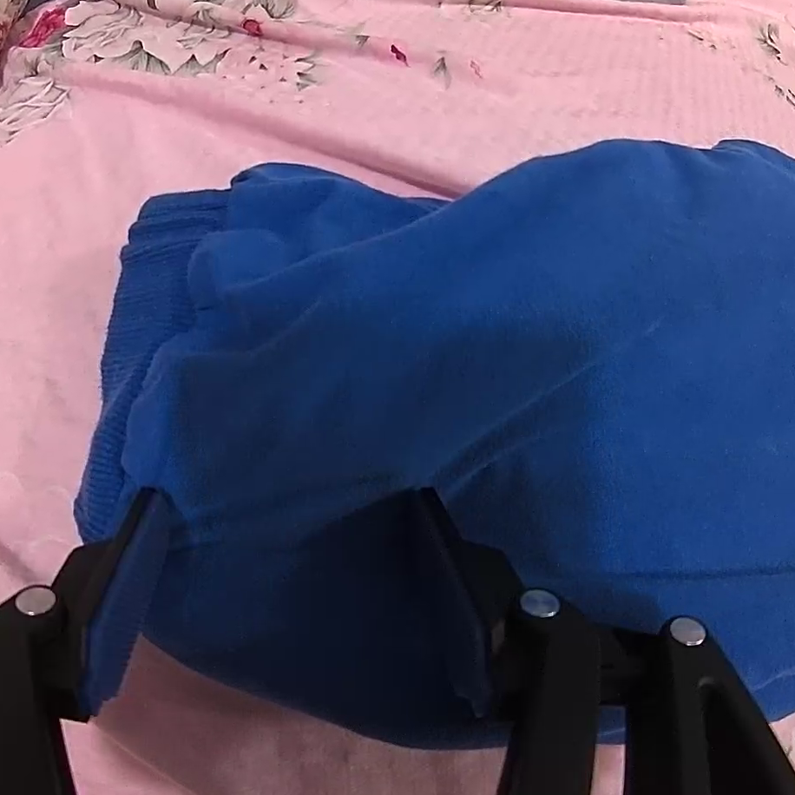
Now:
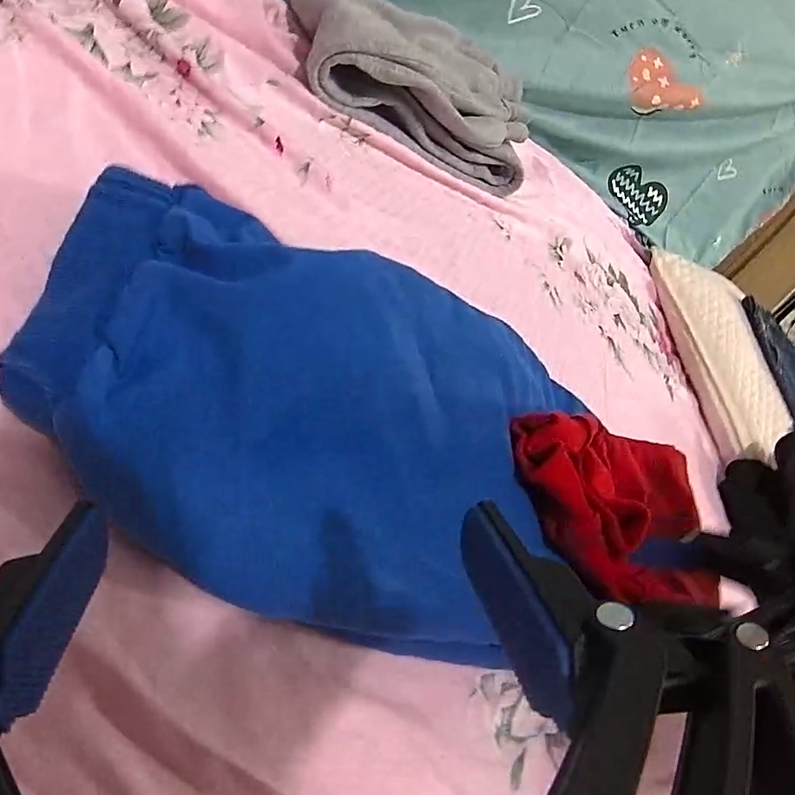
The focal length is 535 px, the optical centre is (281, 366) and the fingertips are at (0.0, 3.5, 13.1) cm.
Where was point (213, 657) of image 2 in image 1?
out of view
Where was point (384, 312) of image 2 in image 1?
[596, 213]
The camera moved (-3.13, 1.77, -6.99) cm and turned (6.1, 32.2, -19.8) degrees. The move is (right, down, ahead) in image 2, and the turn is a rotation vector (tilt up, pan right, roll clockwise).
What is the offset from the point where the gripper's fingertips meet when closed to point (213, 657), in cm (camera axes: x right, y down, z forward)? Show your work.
Same point in image 1: out of view, so can't triangulate
Depth by eye ≈ 14.1 cm
Right of the camera ≈ -2.0 cm
Down from the camera ≈ 8.6 cm
From the fingertips = (right, down, depth) - fingertips = (-2.0, 8.6, 14.1) - (0.0, 3.5, 13.1) = (-2.0, 5.1, 1.0) cm
Between the fingers? no
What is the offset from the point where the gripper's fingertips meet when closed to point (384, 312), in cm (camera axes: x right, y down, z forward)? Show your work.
Same point in image 1: (596, 213)
Lens distortion: too large to triangulate
Depth by eye ≈ 19.3 cm
Right of the camera = (x - centre x) · depth / focal length = (384 - 281) · 19.3 / 535 = 3.7 cm
Down from the camera = (y - centre y) · depth / focal length = (312 - 366) · 19.3 / 535 = -1.9 cm
From the fingertips = (right, down, depth) - fingertips = (3.7, -1.9, 19.3) - (0.0, 3.5, 13.1) = (3.7, -5.4, 6.2) cm
Between the fingers? no
